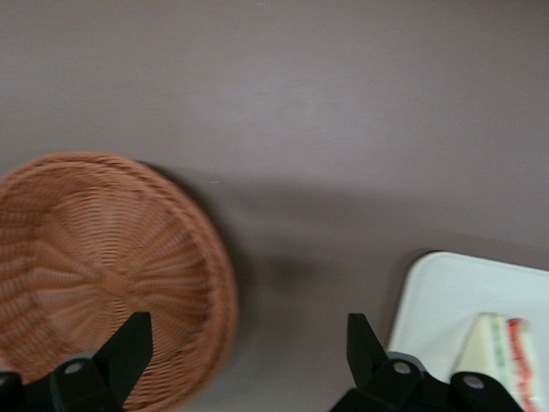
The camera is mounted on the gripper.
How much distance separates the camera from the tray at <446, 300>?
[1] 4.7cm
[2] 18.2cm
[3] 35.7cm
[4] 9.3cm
[3] 35.7cm
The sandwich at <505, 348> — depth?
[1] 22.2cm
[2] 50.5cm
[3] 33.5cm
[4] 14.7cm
[3] 33.5cm
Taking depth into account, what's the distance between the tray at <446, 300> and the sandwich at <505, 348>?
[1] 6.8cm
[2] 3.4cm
[1] 6.8cm
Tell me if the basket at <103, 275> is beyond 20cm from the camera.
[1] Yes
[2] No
[1] Yes
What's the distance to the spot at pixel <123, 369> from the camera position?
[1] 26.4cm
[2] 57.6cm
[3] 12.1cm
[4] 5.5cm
[3] 12.1cm
